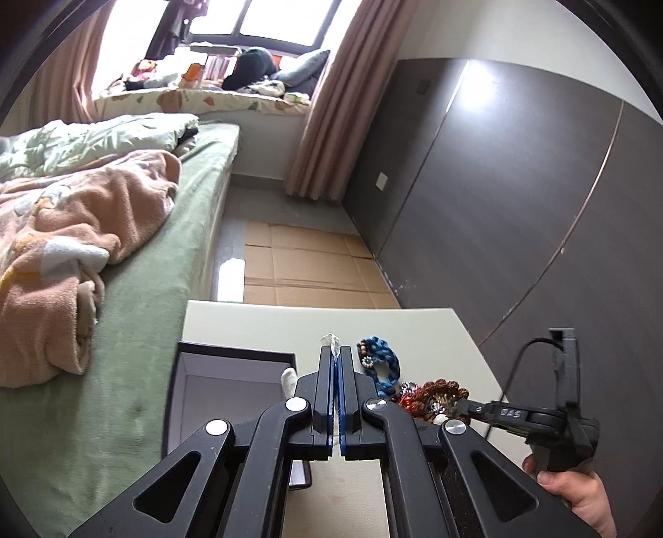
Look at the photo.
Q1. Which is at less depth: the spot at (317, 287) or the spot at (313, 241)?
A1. The spot at (317, 287)

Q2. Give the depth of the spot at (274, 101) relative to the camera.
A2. ~123 centimetres

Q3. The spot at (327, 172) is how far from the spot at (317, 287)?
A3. ~88 centimetres

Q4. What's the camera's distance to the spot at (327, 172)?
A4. ~154 centimetres

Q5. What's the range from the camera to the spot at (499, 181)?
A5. ~66 centimetres

